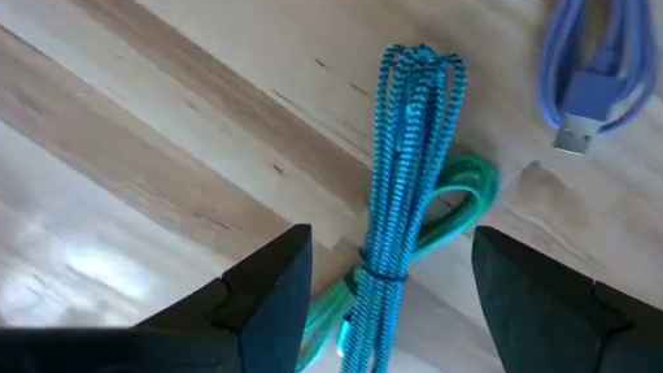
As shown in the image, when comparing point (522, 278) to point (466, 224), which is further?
point (466, 224)

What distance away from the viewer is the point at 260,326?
0.067 metres

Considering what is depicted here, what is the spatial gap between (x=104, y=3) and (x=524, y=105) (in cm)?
17.1

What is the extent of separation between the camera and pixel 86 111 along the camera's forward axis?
0.195 meters

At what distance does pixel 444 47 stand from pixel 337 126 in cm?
5.2

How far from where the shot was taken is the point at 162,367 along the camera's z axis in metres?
0.041

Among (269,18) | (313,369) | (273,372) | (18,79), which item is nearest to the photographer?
(273,372)

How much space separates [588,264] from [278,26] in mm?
163

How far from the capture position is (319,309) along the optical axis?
20.4cm

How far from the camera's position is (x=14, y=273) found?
0.810 feet

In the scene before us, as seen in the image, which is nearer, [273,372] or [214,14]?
[273,372]

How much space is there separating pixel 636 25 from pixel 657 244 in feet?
0.302

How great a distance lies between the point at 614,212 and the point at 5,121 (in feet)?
0.903

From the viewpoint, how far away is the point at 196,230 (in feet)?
0.687

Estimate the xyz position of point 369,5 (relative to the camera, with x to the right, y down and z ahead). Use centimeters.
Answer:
(1.4, -6.6, 15.2)

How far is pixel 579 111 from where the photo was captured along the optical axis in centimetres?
13.8

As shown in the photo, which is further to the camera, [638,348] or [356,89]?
[356,89]

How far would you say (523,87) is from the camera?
15.2cm

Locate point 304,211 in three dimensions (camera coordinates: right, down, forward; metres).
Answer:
(-0.012, 0.011, 0.193)

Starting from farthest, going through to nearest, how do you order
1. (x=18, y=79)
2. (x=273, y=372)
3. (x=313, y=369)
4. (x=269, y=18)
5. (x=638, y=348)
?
(x=313, y=369) > (x=18, y=79) > (x=269, y=18) > (x=273, y=372) > (x=638, y=348)

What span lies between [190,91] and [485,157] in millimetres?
126

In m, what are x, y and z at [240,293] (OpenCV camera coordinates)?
(-0.015, 0.017, 0.070)

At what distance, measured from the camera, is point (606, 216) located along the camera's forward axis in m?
0.164
